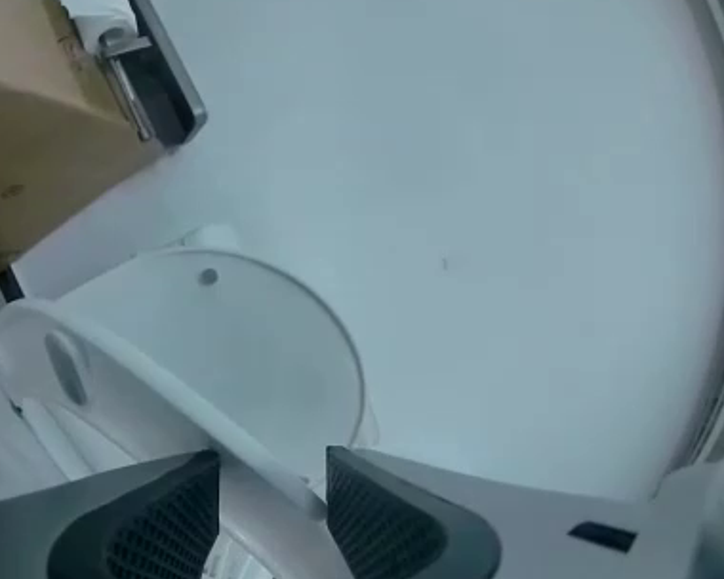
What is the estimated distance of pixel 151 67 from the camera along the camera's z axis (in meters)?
0.27

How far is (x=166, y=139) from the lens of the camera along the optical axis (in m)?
0.35

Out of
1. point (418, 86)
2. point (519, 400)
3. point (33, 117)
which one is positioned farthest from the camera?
point (519, 400)

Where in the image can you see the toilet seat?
[143, 385]

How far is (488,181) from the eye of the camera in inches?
22.82

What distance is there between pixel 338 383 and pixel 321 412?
0.04 meters

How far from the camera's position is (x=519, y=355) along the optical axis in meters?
0.71

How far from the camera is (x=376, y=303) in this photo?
59.3 cm

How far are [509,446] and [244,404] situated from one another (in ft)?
2.85

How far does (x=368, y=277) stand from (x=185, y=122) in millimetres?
413

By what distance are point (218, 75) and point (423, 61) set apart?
1.249 ft

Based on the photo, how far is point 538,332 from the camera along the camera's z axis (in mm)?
704

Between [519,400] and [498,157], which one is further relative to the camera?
[519,400]

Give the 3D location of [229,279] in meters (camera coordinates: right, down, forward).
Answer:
(-0.116, -0.011, 0.237)

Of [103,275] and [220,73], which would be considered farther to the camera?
[220,73]

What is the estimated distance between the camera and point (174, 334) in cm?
22.8

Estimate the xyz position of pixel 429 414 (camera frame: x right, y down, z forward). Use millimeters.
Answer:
(179, 305, 702)

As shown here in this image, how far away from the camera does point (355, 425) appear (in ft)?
1.01
